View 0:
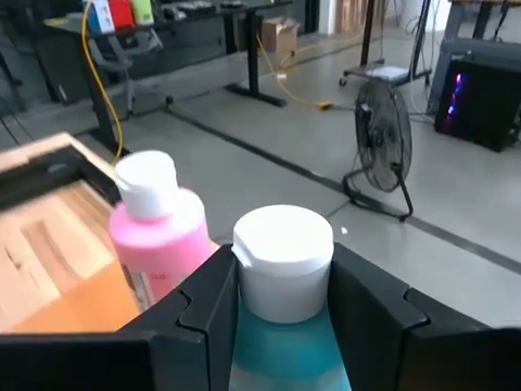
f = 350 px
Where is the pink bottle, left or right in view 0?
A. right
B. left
B. left
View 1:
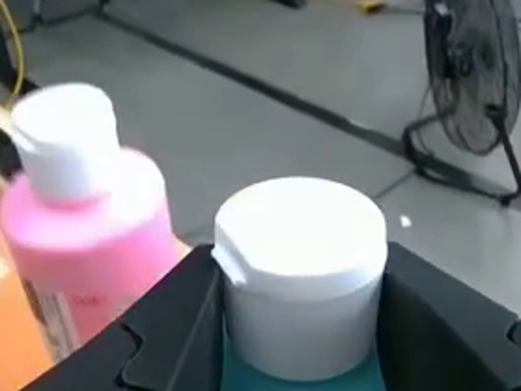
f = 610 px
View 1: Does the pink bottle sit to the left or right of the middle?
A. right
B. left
B. left
